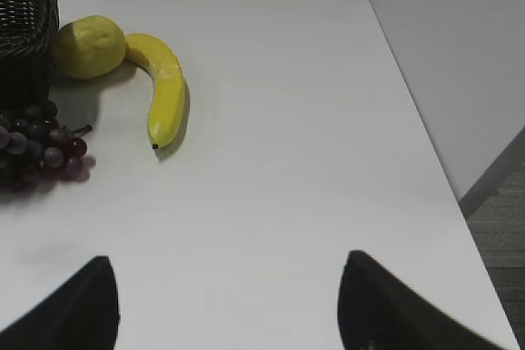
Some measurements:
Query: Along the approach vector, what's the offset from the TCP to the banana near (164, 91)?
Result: 37.4 cm
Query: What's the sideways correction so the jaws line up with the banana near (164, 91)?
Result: 6.3 cm left
